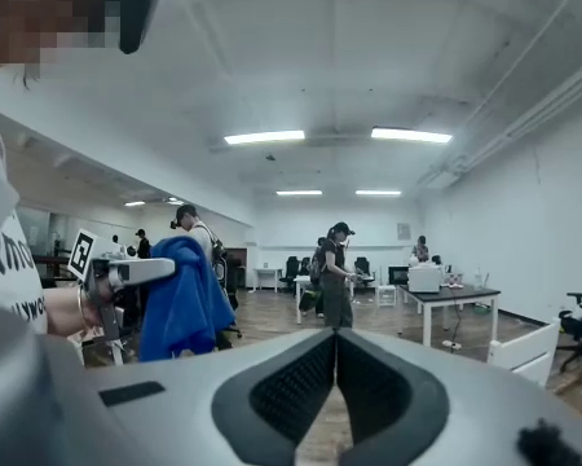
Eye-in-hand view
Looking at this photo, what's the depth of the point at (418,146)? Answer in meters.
3.29

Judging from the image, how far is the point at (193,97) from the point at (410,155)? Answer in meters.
4.42

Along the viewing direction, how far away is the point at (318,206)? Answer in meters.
6.04

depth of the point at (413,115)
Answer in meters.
2.66

